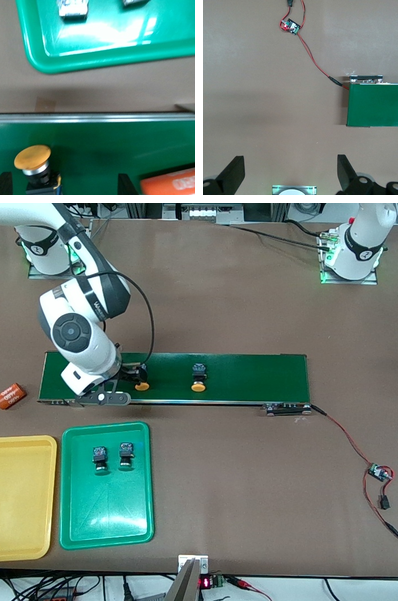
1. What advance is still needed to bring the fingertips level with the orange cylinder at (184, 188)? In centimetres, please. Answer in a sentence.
The remaining forward travel before the fingers are even with the orange cylinder at (184, 188) is 2 centimeters.
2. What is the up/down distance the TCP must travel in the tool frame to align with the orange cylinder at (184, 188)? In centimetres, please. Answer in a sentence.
Looking through the wrist camera, the vertical separation between the gripper's forward line and the orange cylinder at (184, 188) is 2 centimeters down.
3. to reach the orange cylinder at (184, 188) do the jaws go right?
Yes.
